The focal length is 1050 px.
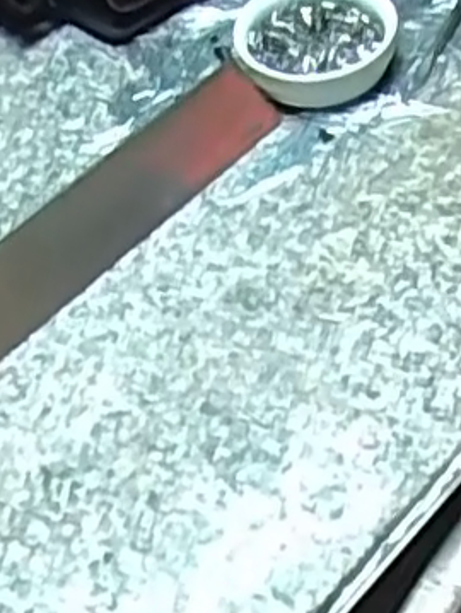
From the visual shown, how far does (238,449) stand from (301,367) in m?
0.038

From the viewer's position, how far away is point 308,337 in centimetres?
38.9

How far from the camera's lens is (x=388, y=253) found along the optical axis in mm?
409

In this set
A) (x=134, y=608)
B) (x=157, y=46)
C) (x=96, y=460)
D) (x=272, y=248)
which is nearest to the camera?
(x=134, y=608)

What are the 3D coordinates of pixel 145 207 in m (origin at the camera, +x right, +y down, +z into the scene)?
(-0.035, -0.041, 0.436)

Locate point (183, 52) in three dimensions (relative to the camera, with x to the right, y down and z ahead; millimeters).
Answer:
(-23, -124, 508)

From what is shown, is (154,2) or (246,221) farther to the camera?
(154,2)

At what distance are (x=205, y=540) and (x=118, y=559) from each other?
0.028 meters

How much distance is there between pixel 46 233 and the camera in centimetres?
42.1

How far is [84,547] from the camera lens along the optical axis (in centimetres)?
35.1

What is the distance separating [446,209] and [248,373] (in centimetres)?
10.7

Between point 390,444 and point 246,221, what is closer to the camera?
point 390,444

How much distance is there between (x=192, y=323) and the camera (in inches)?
15.80

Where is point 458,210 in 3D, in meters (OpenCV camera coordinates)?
(0.091, -0.038, 0.416)

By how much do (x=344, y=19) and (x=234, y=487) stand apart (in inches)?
9.33

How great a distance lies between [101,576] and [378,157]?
203 millimetres

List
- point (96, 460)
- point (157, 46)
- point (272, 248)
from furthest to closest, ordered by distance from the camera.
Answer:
point (157, 46), point (272, 248), point (96, 460)

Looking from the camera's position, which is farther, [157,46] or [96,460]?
[157,46]

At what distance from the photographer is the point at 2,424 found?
387 millimetres

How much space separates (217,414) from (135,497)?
4.0 cm

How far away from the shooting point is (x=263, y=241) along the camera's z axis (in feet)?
1.384

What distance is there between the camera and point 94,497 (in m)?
0.362

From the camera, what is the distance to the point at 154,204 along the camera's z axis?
437 millimetres
